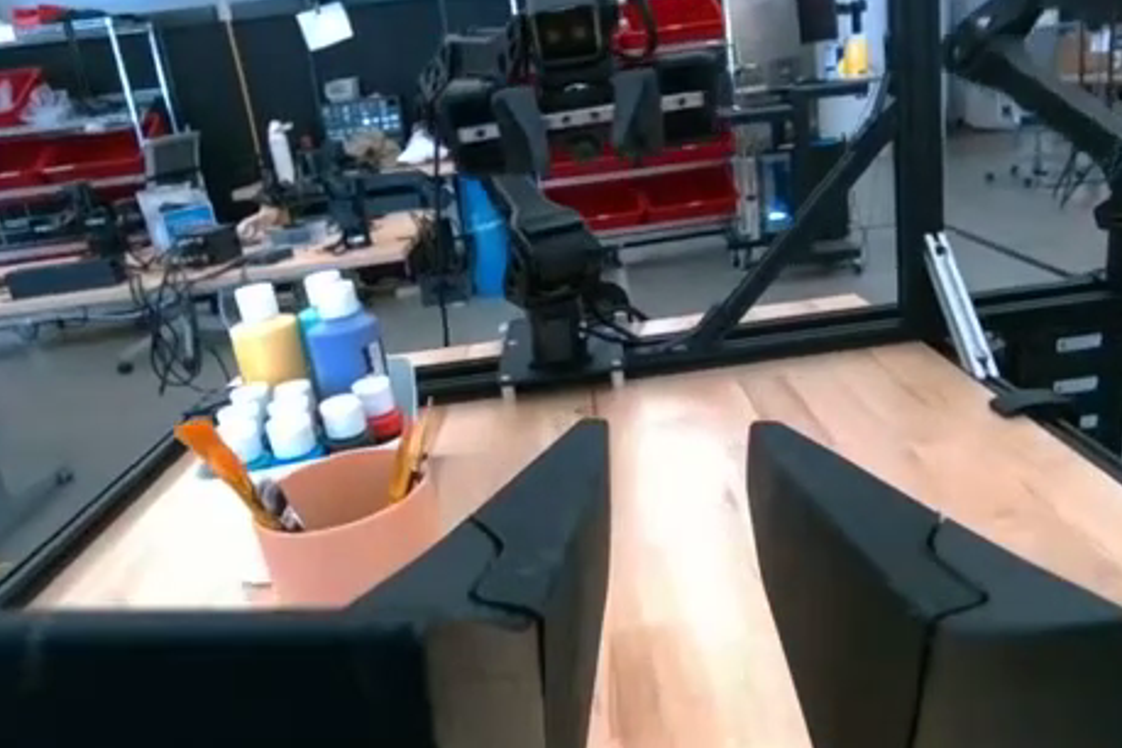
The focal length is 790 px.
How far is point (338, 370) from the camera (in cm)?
56.2
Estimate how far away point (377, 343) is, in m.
0.581
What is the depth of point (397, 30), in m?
4.435
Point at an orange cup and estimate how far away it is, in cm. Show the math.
Location: (367, 536)
Edges: (266, 562), (431, 489)
Size in the image = √((431 - 266)² + (562 - 489)²) = 180 px
Real size ≈ 7.1 cm
Distance from the camera = focal length × real size / size in the image = 790 × 7.1 / 180 = 31.2 cm
